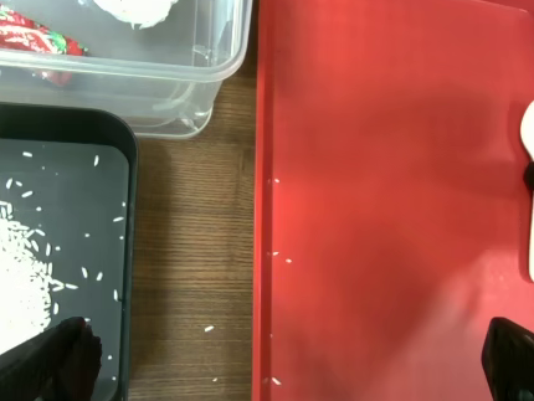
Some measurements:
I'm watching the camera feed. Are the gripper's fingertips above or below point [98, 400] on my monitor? Above.
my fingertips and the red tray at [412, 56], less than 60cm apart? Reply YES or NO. YES.
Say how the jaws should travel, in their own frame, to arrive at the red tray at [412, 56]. Right 10.3cm; up 2.9cm; forward 28.6cm.
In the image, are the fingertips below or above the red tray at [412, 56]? Below.
